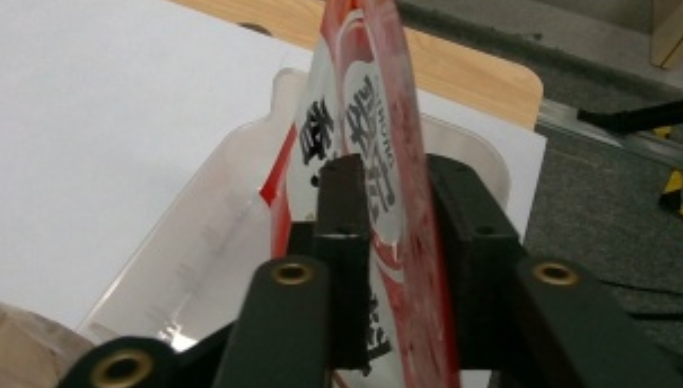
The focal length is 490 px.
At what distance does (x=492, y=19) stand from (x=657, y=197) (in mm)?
650

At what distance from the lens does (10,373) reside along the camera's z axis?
13.3cm

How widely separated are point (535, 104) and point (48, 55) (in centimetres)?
37.7

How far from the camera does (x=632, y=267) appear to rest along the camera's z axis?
3.215 feet

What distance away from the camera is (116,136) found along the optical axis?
324mm

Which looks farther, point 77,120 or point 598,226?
point 598,226

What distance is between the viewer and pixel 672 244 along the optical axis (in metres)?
1.010

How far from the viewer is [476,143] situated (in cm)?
23.3

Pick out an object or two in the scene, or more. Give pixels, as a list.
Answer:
- red pouch [370,120]

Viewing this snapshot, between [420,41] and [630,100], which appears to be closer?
[420,41]

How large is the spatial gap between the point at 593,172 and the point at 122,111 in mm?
1060

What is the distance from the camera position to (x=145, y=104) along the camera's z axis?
0.340m

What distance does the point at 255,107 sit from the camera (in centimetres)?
34.4

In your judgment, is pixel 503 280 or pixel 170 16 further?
pixel 170 16

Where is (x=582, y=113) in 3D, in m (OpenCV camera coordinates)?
(0.594, -0.198, 1.182)

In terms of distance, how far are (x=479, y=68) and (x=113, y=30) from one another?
0.298m

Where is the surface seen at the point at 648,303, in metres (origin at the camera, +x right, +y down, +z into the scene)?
(0.590, 0.210, 0.939)

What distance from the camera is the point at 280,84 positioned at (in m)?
0.247
